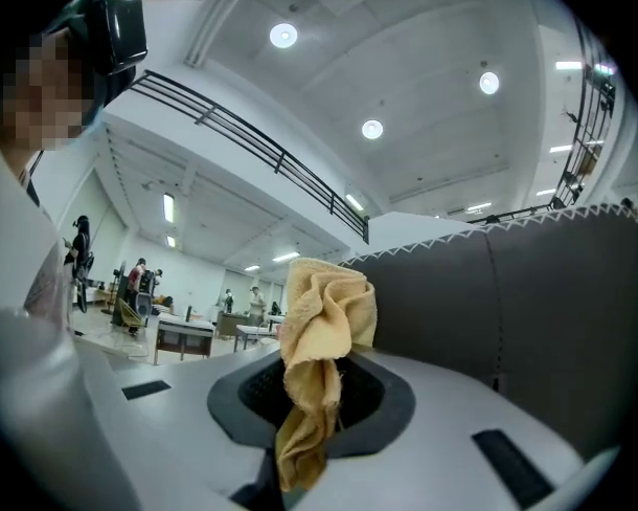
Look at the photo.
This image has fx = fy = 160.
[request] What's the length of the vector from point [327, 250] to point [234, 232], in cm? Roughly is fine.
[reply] 271
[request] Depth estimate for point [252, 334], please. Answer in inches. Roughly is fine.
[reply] 69
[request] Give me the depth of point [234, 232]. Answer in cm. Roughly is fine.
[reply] 406
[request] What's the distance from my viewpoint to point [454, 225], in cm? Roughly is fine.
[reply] 288
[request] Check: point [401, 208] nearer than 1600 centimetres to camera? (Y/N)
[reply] Y
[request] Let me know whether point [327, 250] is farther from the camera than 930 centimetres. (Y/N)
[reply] N
